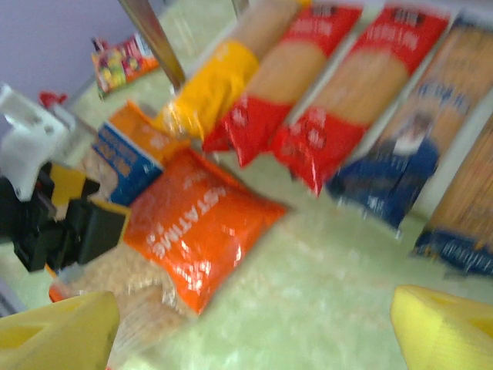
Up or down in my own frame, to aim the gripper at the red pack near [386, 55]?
up

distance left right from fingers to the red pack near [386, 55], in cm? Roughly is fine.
15 cm to the right

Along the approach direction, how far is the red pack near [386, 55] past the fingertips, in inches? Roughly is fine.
about 12 in

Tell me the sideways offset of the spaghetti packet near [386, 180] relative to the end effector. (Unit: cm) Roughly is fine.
12 cm to the right

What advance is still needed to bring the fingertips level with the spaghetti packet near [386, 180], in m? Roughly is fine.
about 0.17 m

